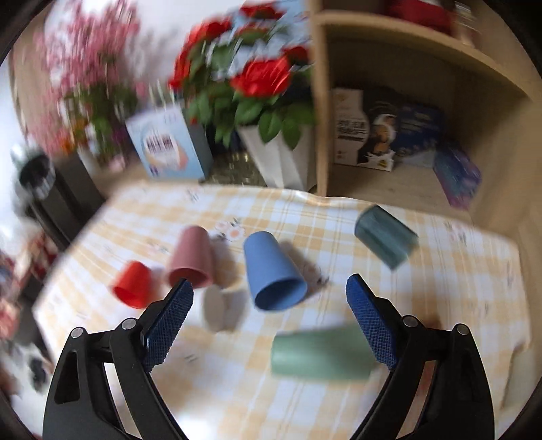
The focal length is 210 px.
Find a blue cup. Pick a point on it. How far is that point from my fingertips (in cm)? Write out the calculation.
Where the fingertips would meet: at (268, 283), depth ≈ 12.9 cm
Blue cup: at (271, 270), depth ≈ 25.1 cm
Ahead = object depth - fingertip depth = 25.1 - 12.9 = 12.2 cm
Right of the fingertips ≈ 0.4 cm
Down from the fingertips ≈ 1.9 cm
Straight-line distance = sqrt(ahead^2 + right^2 + down^2) = sqrt(12.2^2 + 0.4^2 + 1.9^2) = 12.4 cm
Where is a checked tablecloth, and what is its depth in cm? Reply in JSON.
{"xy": [236, 389], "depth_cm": 20.4}
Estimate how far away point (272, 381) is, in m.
0.21
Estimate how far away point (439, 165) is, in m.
0.46
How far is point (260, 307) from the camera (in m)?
0.27
